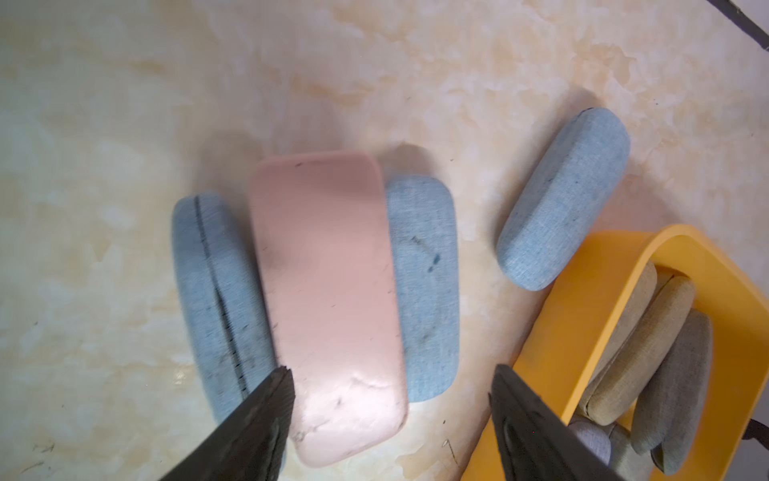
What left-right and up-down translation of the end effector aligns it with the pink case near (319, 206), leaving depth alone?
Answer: 3.3 cm to the left and 4.0 cm up
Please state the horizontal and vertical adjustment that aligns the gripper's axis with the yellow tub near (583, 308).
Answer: 16.0 cm to the right and 6.0 cm down
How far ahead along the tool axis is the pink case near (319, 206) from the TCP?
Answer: around 6.1 cm
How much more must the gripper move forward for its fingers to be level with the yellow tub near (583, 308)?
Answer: around 10.6 cm
